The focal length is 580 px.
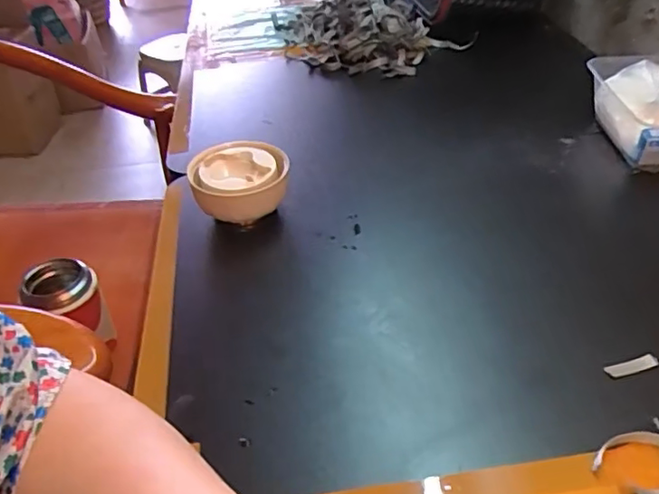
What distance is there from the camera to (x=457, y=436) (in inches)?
14.31

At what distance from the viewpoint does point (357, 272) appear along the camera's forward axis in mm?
493

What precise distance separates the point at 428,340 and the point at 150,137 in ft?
6.069

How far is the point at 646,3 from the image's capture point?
0.729 metres

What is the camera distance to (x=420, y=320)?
439mm

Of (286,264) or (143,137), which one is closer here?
(286,264)

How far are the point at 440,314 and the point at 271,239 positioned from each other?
180mm

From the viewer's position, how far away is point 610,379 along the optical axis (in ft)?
1.290

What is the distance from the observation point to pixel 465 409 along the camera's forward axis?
1.243 ft

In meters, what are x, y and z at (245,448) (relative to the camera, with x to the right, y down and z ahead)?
(-0.053, 0.127, 0.368)

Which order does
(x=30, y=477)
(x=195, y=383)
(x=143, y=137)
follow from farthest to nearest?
(x=143, y=137), (x=195, y=383), (x=30, y=477)

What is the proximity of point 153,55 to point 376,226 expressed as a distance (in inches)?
75.76

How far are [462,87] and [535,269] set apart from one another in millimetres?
412

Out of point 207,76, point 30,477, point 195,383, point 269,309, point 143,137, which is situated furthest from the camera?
point 143,137

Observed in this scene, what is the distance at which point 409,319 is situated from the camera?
442 mm

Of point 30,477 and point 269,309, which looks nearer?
point 30,477

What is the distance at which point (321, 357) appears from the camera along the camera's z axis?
0.422 metres

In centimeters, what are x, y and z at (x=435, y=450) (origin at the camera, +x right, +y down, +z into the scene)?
(6.6, 12.6, 35.7)

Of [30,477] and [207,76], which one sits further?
[207,76]

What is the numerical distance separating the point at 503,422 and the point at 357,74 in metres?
0.592

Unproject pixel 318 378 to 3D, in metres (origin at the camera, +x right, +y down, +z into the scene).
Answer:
(-0.008, 0.092, 0.407)

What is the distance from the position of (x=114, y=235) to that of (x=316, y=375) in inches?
30.15

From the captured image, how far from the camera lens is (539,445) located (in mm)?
357
